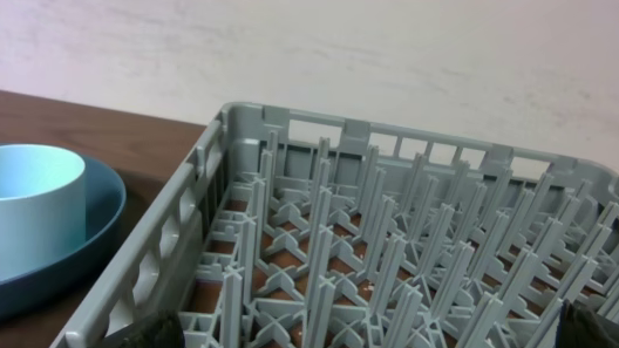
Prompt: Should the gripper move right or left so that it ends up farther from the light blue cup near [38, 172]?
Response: right

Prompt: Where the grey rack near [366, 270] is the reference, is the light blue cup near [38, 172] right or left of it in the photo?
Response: left

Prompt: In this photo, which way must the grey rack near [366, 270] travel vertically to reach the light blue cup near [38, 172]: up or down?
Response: up

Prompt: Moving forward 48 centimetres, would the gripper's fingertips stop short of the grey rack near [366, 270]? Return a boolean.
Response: false

